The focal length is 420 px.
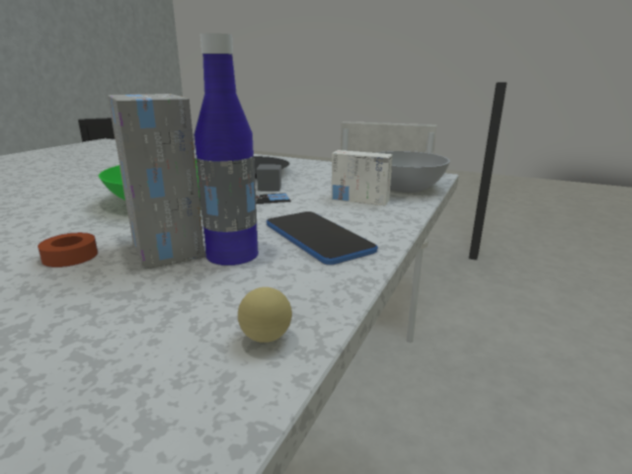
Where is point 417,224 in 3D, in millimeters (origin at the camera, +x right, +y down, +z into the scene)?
(142, -17, 584)

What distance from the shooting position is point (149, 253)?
44.5 cm

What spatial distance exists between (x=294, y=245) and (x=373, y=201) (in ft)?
0.68

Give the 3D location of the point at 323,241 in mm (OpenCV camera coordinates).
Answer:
(9, 5, 503)

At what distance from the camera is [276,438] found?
244 millimetres

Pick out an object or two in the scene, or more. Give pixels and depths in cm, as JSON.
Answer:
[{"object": "bottle", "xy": [225, 160], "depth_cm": 41.6}, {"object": "ball", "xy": [265, 314], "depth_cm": 30.8}, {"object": "bowl", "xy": [416, 175], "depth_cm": 68.7}, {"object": "cube", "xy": [269, 178], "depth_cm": 73.0}]

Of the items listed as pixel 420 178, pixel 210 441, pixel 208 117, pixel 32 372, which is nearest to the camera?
pixel 210 441

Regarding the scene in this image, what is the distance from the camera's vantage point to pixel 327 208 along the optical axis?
64.8 cm

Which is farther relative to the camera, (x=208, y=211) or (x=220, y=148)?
(x=208, y=211)

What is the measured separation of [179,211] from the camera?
1.463 ft

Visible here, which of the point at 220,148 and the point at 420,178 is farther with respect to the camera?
the point at 420,178

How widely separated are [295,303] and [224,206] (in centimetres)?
12.9

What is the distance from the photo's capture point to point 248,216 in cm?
44.9

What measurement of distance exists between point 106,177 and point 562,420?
1.52m

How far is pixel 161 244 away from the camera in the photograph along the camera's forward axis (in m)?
0.45

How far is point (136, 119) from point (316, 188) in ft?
1.32

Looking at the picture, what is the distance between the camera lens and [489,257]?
8.469 ft

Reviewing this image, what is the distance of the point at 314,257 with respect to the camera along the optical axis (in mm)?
475
